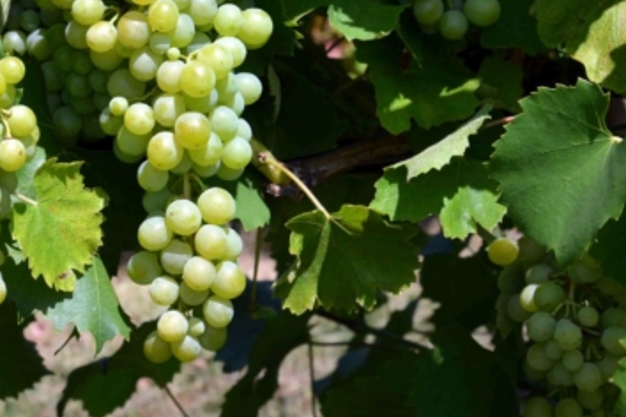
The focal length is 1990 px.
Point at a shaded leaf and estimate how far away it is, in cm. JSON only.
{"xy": [564, 168], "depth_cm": 75.3}
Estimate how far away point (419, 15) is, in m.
0.83
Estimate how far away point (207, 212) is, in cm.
77.0
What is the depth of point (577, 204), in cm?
75.0
